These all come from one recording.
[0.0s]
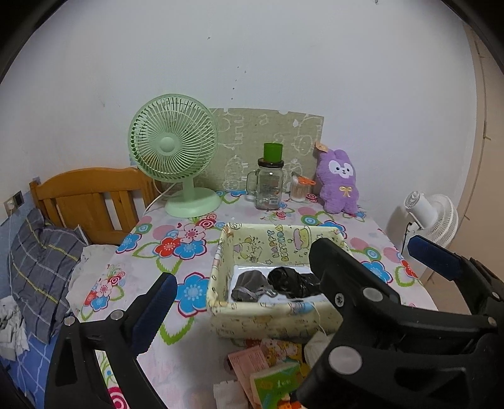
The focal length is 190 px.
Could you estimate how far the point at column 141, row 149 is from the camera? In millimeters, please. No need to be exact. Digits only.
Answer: 367
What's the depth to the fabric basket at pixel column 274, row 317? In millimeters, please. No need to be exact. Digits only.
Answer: 189
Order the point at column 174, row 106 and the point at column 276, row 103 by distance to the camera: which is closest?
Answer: point at column 174, row 106
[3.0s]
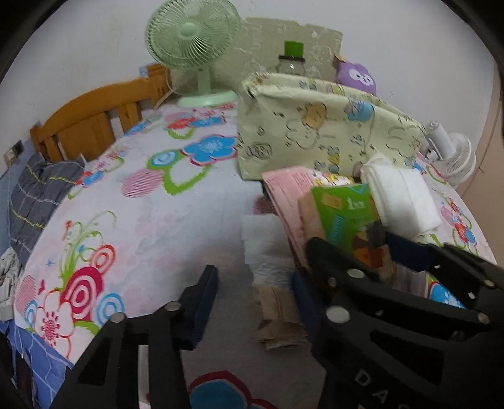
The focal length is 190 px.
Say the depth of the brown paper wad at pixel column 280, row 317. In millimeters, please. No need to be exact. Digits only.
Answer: 93
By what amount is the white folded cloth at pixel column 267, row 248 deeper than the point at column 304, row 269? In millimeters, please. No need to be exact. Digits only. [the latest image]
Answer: 23
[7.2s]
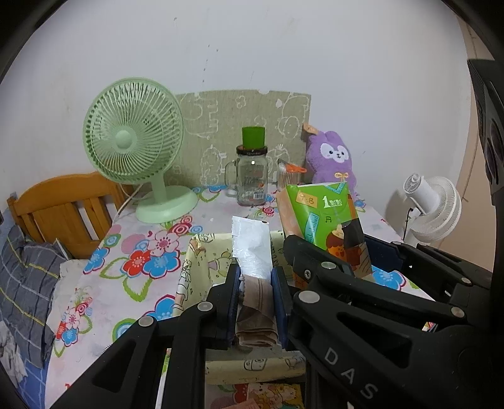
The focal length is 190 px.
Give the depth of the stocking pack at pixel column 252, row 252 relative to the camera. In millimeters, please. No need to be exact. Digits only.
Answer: 122
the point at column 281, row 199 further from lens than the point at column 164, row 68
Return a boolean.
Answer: false
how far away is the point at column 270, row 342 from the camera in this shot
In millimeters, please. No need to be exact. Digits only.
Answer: 93
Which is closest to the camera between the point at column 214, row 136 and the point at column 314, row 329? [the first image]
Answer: point at column 314, row 329
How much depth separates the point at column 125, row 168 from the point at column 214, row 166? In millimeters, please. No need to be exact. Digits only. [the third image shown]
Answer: 247
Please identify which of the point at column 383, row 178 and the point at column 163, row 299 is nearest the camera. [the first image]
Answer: point at column 163, row 299
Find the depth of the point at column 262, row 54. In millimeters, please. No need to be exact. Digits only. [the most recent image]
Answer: 374
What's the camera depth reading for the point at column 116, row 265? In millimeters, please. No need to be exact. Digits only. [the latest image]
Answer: 293
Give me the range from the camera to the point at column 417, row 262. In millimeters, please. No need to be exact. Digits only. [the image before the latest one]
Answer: 90
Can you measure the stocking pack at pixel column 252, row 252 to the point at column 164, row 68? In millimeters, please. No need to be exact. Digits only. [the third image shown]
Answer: 537
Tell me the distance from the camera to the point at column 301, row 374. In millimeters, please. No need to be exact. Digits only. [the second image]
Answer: 82
